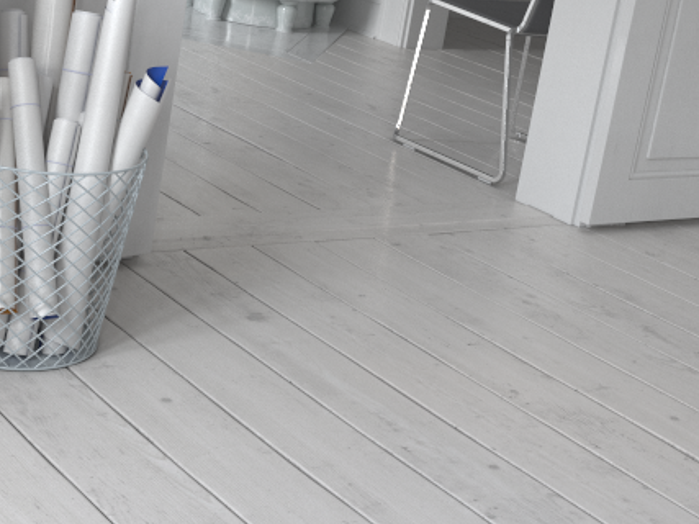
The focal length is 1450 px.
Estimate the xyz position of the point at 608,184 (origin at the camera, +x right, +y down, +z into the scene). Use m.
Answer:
(0.68, -0.20, 3.78)

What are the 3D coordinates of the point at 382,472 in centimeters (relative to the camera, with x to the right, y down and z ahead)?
(5, 32, 226)

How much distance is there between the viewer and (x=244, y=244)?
3220mm

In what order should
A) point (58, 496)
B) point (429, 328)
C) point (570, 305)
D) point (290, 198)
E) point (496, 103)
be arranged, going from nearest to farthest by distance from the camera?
point (58, 496)
point (429, 328)
point (570, 305)
point (290, 198)
point (496, 103)

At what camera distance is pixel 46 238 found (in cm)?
238

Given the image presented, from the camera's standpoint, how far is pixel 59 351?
2.46 m

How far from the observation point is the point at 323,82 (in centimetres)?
518

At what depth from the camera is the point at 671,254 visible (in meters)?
3.74

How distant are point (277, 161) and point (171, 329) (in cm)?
138

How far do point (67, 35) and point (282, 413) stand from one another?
755 millimetres

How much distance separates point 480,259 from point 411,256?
0.18m

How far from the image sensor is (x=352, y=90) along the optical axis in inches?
202

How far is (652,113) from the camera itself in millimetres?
3801

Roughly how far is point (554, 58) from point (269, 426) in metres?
1.83

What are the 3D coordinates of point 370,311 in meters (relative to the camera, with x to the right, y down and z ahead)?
(0.04, 0.10, 2.95)

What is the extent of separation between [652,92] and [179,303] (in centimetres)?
156

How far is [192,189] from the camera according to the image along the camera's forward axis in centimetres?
358

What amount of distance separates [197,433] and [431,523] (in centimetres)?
40

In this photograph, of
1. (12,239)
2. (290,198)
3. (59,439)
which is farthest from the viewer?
(290,198)

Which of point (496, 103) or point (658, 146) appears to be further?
point (496, 103)

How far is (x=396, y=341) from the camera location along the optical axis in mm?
2812

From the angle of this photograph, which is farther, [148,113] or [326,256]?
[326,256]
